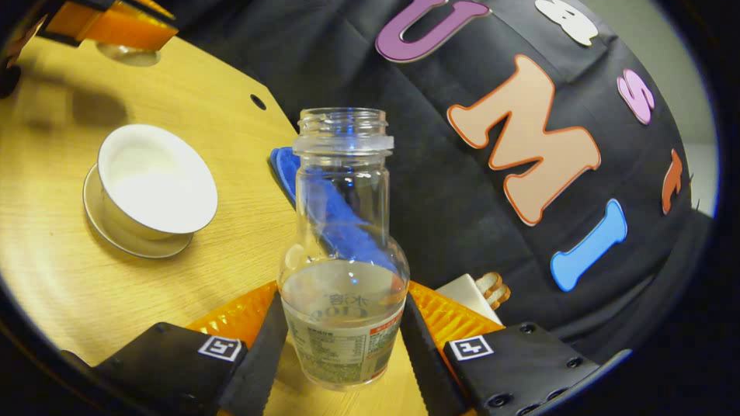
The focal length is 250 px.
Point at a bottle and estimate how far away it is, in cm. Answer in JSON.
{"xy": [345, 269], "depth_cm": 9.1}
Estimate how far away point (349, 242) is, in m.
0.093
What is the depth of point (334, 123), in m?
0.087
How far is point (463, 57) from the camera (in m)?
0.436
